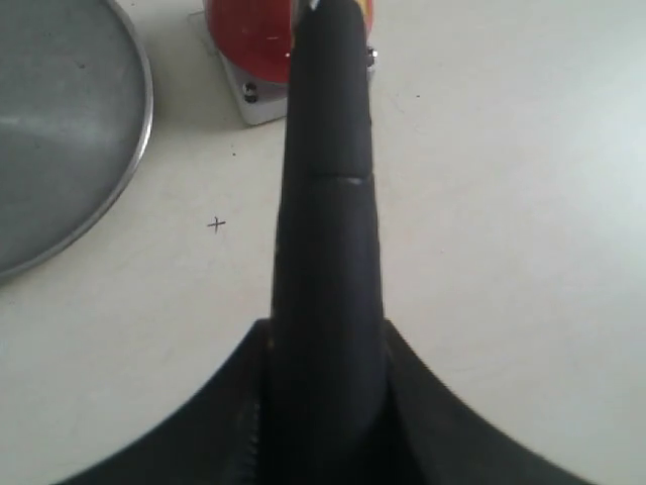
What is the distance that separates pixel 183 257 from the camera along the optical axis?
0.895 feet

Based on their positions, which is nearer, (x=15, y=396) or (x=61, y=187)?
(x=15, y=396)

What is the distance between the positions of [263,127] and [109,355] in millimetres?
150

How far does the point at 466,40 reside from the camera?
0.33 meters

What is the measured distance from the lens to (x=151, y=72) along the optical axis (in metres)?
0.30

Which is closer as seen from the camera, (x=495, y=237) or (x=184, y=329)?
(x=184, y=329)

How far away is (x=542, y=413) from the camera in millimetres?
270

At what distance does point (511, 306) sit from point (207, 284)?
17.1cm

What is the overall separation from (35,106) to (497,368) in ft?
0.97

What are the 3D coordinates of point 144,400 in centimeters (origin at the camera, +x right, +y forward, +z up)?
(-8.9, 25.2, -9.1)

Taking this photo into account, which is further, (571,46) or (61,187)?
(571,46)

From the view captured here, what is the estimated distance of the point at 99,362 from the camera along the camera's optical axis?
10.02 inches

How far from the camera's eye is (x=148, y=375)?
255mm

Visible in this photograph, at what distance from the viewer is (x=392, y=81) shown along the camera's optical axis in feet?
1.03

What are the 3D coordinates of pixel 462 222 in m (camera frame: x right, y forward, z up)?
(0.084, 0.295, -0.002)

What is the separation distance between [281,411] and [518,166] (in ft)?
0.89

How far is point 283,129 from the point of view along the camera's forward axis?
0.980 ft
